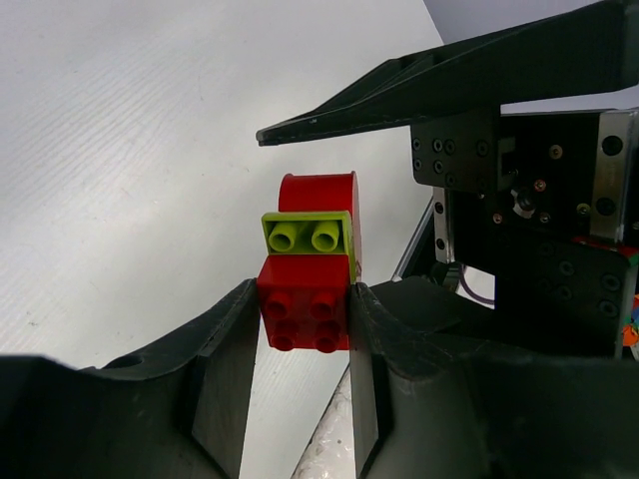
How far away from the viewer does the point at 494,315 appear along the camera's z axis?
0.557 ft

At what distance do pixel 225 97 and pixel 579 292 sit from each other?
0.970ft

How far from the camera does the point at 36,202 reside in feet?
0.79

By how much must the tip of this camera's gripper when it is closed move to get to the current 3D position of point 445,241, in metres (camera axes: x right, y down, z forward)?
(0.072, -0.019, 0.051)

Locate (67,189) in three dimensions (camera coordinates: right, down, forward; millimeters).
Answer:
(-162, -37, 253)

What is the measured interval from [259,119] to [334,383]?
0.894 feet

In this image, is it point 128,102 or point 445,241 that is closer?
point 445,241

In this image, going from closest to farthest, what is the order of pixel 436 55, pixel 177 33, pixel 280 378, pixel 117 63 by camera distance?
1. pixel 436 55
2. pixel 117 63
3. pixel 177 33
4. pixel 280 378

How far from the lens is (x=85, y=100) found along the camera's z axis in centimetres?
26.2

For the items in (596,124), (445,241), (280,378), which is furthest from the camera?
(280,378)

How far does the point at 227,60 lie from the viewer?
0.34 m

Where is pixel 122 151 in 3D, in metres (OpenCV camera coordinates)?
(-0.137, -0.067, 0.276)

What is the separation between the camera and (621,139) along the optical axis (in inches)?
4.83

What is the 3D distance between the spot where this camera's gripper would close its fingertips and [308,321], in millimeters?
14

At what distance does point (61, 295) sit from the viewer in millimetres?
249

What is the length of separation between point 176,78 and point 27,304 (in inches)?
7.60

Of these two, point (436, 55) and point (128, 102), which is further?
point (128, 102)

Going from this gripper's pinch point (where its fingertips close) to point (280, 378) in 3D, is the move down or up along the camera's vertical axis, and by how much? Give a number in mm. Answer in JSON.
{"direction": "down", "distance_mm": 106}

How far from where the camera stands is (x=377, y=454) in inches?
2.96

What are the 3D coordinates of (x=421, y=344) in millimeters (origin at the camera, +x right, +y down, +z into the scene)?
(24, 22, 87)

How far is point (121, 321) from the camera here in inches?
10.71

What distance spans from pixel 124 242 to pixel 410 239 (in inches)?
13.50

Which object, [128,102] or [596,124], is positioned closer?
[596,124]

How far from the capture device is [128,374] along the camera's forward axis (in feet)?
0.20

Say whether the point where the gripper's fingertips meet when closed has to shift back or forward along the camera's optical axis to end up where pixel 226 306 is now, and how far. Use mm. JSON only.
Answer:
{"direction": "back", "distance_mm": 36}

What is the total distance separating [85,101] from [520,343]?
11.58 inches

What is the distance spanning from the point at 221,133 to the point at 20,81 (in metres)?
0.14
